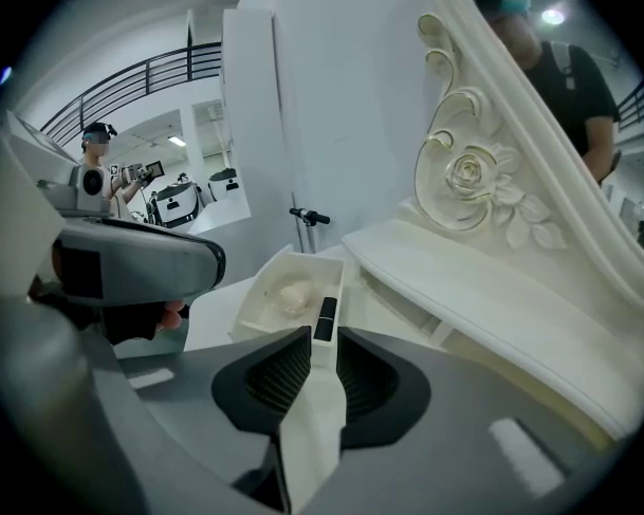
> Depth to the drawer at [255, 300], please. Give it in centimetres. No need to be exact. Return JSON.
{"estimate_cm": 20}
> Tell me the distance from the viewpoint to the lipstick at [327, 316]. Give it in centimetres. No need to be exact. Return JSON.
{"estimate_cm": 20}
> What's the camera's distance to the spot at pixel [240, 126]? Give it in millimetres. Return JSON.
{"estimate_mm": 558}
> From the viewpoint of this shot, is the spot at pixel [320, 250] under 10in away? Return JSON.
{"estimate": false}
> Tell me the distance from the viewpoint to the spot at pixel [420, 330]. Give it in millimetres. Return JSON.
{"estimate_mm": 180}
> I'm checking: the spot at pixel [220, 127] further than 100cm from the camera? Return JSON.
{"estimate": true}
